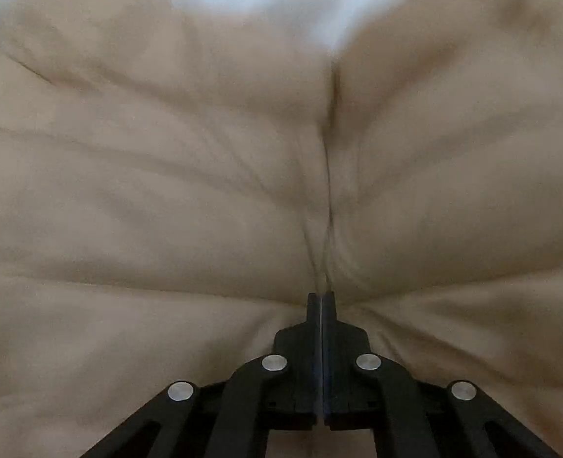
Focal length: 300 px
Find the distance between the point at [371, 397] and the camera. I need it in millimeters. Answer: 68 millimeters
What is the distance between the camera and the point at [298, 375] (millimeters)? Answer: 78 millimeters
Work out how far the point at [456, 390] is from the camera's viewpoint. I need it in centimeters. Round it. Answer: 6 centimeters
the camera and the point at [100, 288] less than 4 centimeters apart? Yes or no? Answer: No
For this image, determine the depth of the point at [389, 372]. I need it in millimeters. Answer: 71 millimeters
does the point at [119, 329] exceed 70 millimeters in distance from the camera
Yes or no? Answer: Yes
